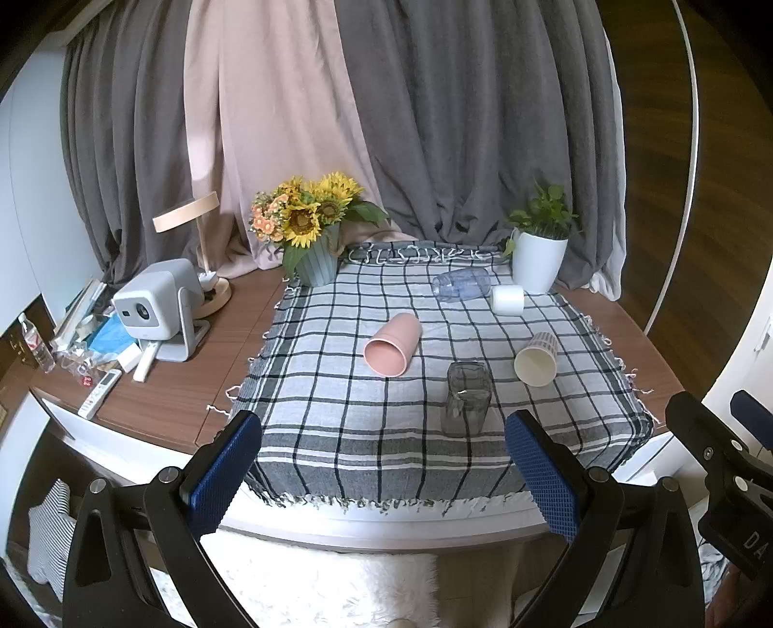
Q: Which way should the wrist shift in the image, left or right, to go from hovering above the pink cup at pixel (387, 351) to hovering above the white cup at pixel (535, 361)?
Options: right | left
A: right
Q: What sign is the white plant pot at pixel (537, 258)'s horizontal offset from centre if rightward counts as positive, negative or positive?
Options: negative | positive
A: positive
